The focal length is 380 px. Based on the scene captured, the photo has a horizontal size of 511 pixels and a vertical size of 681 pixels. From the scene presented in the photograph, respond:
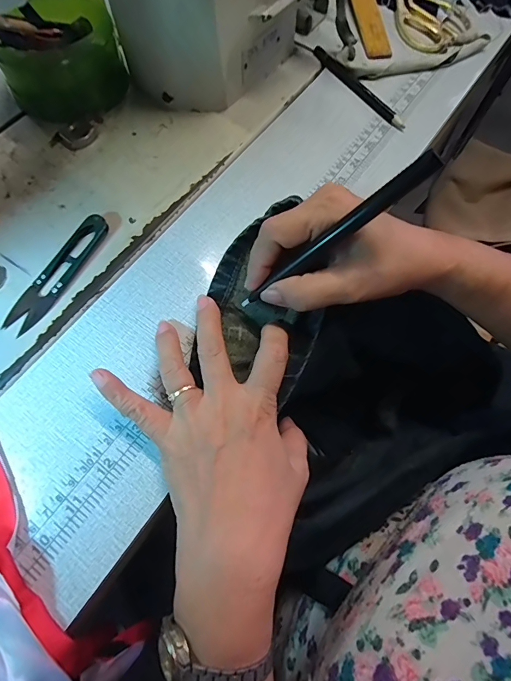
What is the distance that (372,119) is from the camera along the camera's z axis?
1.142 feet

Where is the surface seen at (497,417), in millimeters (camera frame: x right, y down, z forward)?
(273, 87, 430)

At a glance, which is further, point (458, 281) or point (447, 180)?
point (447, 180)

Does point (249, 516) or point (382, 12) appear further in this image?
point (382, 12)

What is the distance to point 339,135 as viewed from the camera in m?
0.341

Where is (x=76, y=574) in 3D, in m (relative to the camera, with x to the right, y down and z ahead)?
(-0.099, 0.129, 0.210)

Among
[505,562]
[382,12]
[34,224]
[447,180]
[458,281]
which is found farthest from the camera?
[447,180]

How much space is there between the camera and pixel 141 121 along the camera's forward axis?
13.18 inches

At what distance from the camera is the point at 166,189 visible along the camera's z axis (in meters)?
0.310

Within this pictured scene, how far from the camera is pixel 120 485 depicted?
22.7cm

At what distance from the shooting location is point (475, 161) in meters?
0.793

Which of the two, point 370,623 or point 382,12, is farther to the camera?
point 382,12

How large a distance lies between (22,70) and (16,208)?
109mm

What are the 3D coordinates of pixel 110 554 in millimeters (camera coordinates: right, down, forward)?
(-82, 120, 214)

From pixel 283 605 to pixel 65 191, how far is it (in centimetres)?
41.5

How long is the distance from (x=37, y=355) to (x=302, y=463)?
0.618 feet

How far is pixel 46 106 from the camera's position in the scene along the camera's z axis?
12.57 inches

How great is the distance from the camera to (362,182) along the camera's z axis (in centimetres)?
32.3

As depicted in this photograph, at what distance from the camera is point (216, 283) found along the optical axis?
0.273 m

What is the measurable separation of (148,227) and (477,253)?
234 mm

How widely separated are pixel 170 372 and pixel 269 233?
9.9 centimetres

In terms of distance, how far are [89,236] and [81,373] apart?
10.6 centimetres

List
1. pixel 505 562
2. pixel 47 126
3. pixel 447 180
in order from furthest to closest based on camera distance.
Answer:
pixel 447 180 → pixel 47 126 → pixel 505 562
